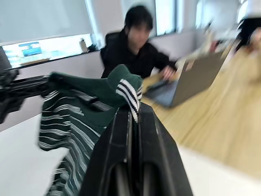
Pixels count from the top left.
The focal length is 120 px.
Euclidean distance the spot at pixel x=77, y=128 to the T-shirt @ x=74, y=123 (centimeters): 1.1
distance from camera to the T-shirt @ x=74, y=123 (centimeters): 19.6
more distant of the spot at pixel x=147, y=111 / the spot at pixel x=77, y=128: spot at pixel x=77, y=128
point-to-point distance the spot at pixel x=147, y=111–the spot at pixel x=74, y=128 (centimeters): 16.9
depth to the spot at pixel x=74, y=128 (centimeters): 20.3
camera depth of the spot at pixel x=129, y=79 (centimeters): 8.3
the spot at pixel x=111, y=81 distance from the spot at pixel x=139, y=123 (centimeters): 4.6
